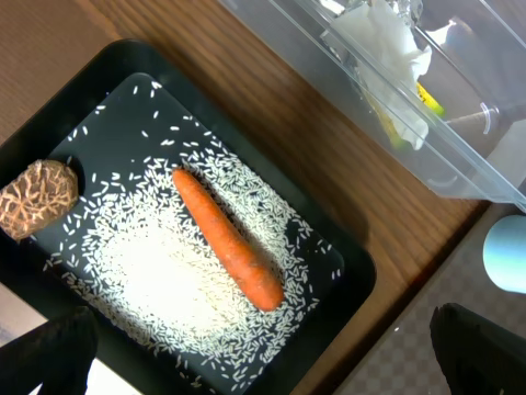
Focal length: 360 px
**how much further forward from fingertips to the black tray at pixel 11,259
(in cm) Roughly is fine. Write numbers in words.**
fifteen centimetres

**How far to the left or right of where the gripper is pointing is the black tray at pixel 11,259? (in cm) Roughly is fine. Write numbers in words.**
nineteen centimetres left

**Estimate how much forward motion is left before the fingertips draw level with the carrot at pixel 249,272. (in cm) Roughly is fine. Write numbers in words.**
fifteen centimetres

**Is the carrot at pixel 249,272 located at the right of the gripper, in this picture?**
nope

